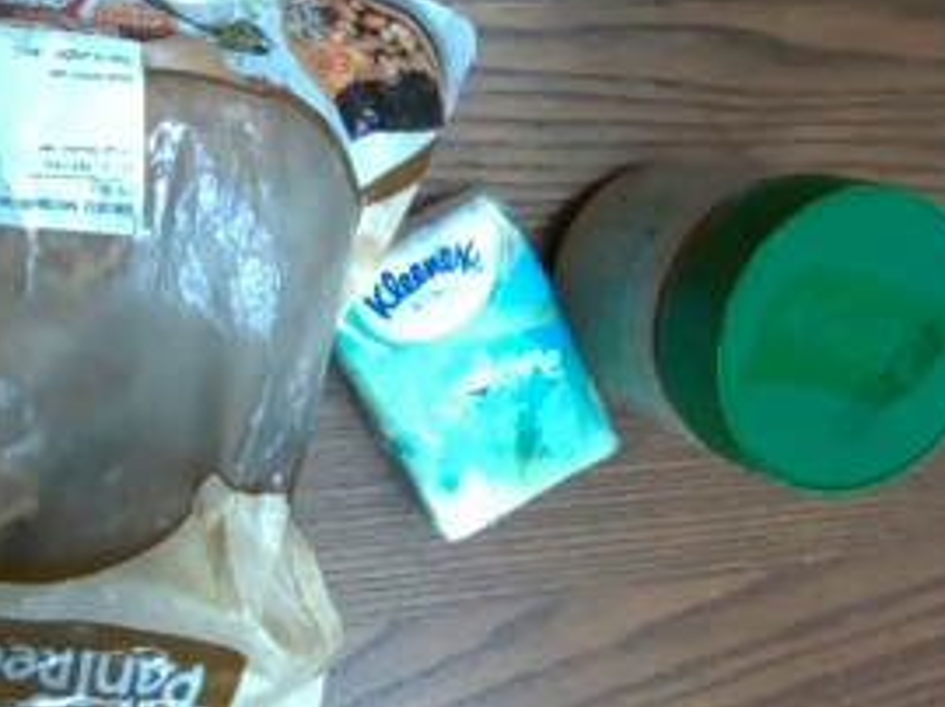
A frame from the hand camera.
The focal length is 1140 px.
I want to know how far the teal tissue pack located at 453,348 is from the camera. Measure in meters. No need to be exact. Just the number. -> 0.27
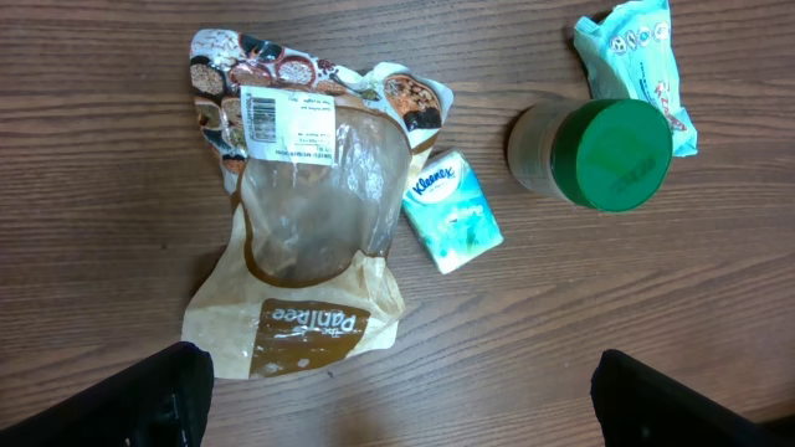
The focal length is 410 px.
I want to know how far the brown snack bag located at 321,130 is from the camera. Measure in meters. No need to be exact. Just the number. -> 0.22
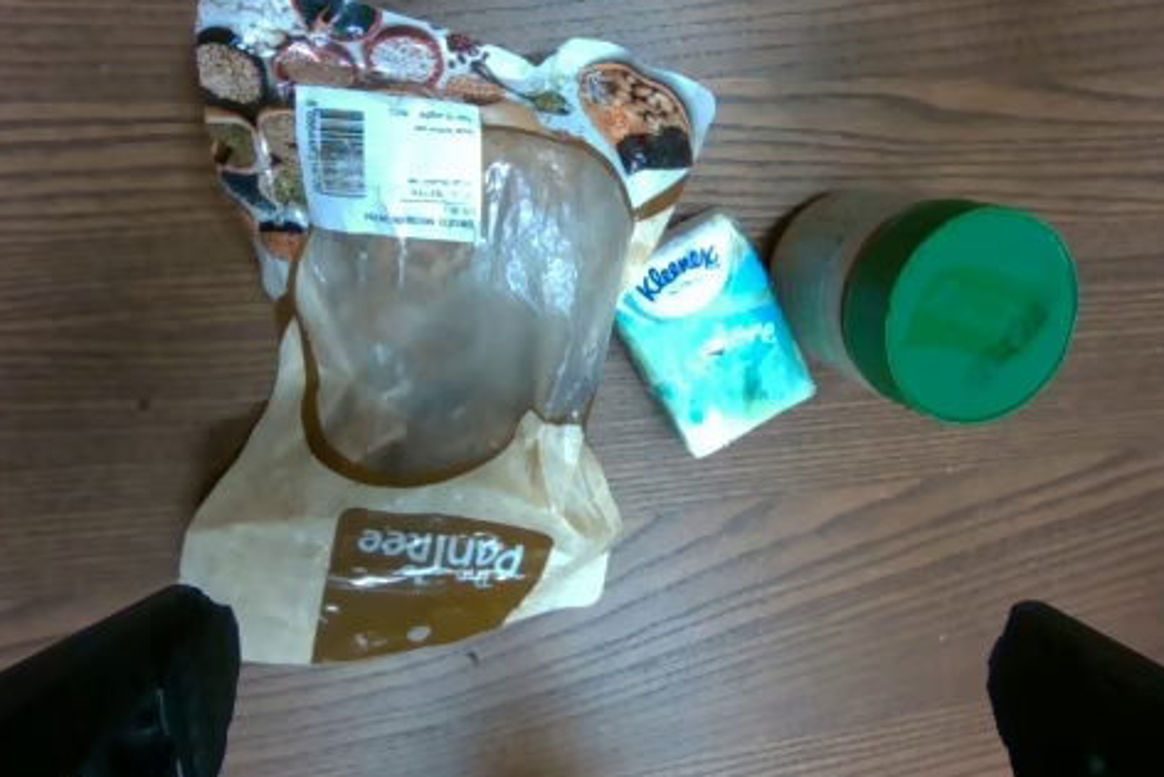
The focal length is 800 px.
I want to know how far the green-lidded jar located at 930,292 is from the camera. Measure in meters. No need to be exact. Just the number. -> 0.23
